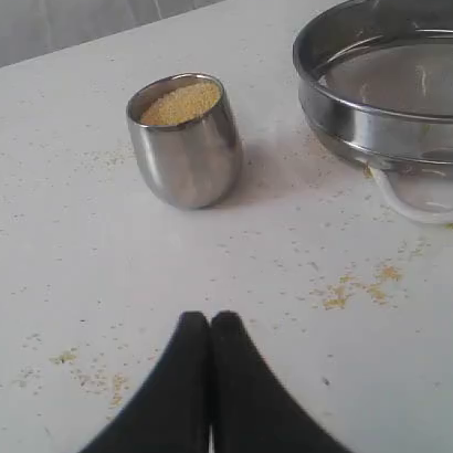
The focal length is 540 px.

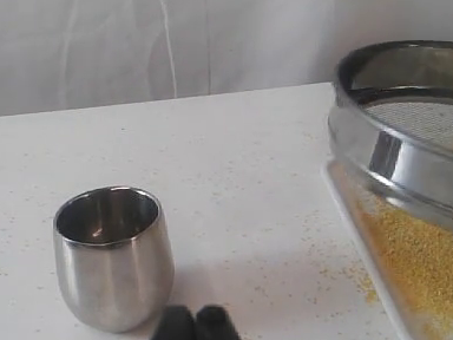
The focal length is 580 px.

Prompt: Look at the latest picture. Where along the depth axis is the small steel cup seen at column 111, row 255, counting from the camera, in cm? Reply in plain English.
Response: Around 33.2 centimeters.

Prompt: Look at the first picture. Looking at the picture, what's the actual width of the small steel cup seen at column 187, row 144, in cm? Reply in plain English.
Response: I'd estimate 6.7 centimeters.

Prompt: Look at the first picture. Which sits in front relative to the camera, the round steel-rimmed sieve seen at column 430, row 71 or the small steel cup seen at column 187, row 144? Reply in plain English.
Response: The nearer one is the small steel cup.

